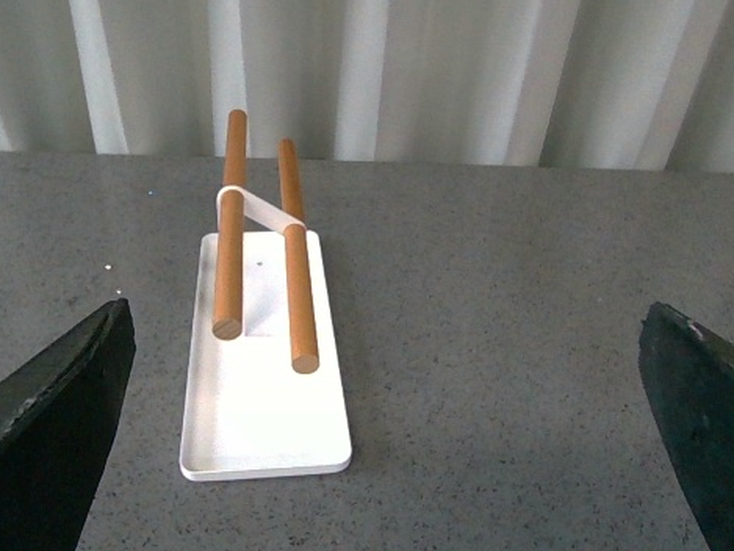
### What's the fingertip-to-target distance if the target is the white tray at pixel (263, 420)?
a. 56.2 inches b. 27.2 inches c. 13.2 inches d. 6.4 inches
c.

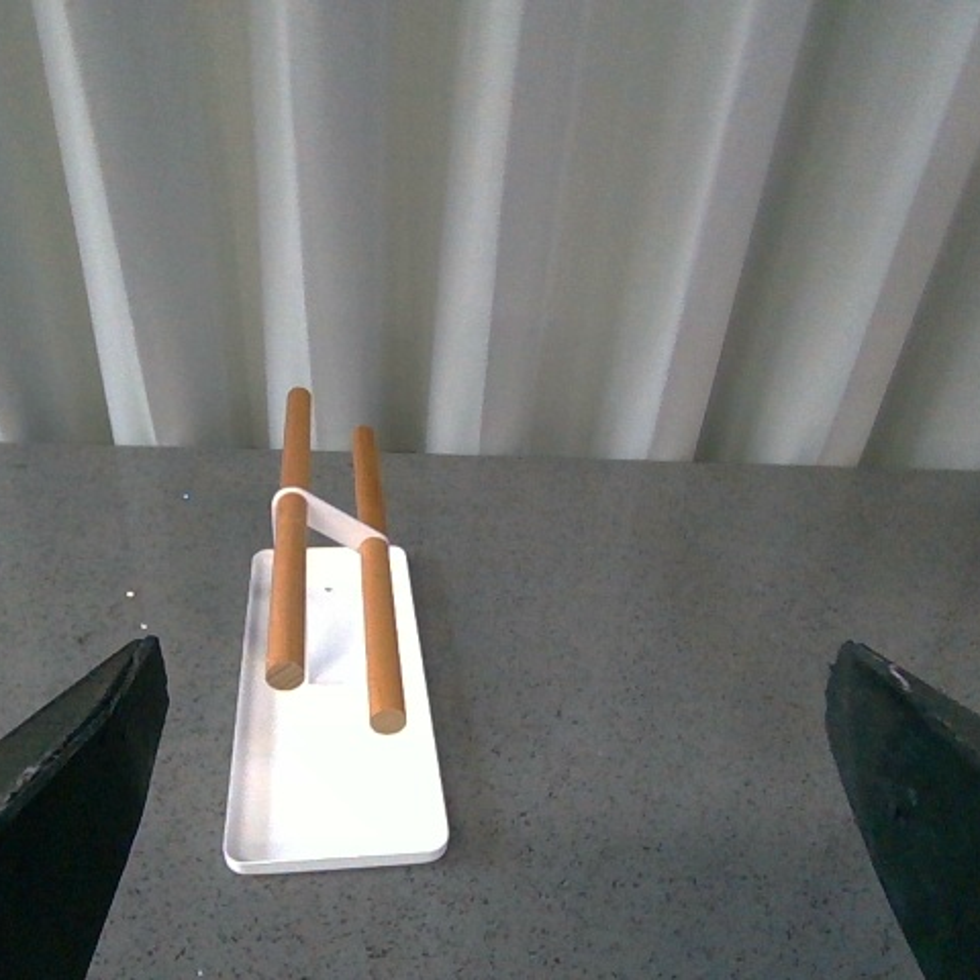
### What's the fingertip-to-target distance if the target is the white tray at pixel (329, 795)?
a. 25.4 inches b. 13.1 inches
b.

